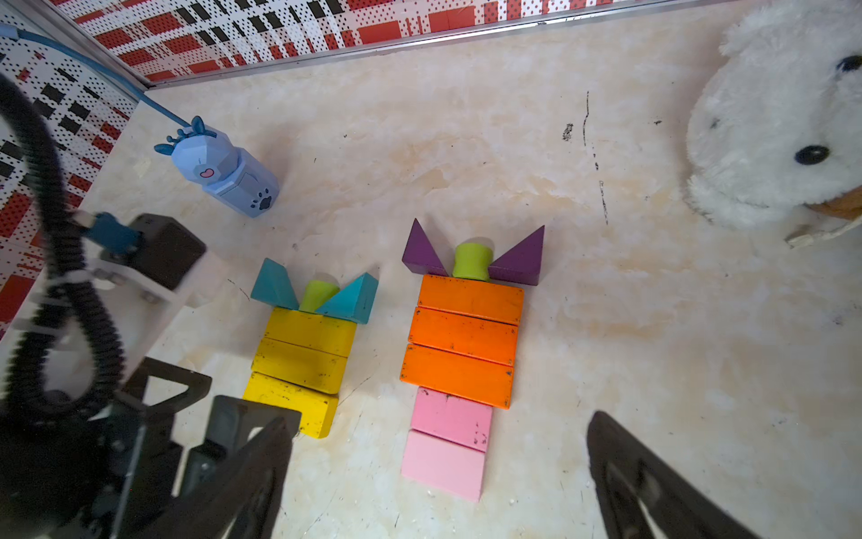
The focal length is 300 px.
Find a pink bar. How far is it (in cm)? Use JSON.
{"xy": [450, 418], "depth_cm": 22.9}
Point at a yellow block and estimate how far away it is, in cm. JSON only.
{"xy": [267, 390], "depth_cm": 27.6}
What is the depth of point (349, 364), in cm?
28.0
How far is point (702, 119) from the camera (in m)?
0.224
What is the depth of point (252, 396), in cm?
27.8
